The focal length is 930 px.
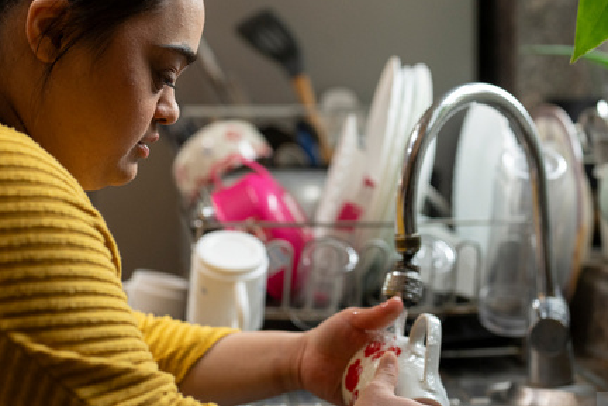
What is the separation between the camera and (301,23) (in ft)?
6.08

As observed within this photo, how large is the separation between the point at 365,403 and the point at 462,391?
0.44 meters

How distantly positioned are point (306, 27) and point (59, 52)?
1.12 meters

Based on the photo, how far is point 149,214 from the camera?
1.77 metres

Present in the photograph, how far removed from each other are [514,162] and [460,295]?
0.21 metres

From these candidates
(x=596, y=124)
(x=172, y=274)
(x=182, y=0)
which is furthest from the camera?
(x=172, y=274)

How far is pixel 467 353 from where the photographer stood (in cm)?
129

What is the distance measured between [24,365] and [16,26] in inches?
12.8

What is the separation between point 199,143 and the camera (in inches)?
59.1

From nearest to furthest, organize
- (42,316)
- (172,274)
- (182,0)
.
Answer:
1. (42,316)
2. (182,0)
3. (172,274)

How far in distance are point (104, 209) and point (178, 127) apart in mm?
201

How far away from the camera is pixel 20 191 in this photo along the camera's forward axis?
622 mm

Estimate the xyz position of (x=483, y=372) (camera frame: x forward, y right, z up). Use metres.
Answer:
(1.27, 0.25, -0.23)

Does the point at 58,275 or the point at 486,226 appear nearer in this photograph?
the point at 58,275

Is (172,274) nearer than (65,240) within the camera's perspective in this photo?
No

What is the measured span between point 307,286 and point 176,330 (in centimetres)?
30

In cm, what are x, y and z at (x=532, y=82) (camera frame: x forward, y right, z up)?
(168, 42, 22)

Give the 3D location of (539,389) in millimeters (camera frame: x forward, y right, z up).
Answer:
(1083, 280, -222)

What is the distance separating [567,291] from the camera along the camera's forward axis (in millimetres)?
1290

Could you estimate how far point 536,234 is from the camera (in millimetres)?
1066

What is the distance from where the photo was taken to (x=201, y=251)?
1.20 meters

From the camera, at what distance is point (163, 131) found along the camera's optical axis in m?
1.76
